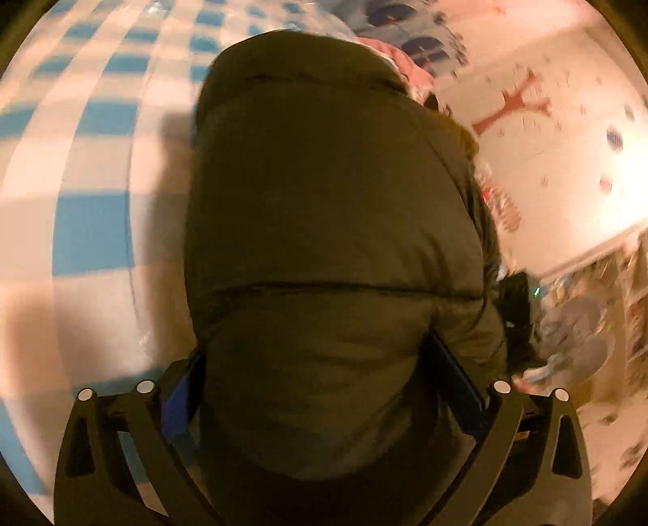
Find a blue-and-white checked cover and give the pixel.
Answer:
(93,226)

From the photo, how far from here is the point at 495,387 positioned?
6.4cm

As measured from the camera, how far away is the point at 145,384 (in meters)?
0.064

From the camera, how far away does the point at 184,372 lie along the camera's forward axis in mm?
75

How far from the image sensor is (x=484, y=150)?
45.72 inches

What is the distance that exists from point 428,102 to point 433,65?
263 mm

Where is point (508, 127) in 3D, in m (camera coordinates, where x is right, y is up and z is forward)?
(1.114, 0.830, 1.016)

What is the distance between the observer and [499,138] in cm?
107.3

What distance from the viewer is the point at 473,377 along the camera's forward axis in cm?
7.1

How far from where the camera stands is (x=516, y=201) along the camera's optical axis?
106.3 centimetres

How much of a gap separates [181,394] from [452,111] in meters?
1.797

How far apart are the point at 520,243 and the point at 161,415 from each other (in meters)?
1.534

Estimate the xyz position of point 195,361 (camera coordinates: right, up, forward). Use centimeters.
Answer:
(-4.8, -3.7, 8.3)

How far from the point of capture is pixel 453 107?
1.218 meters
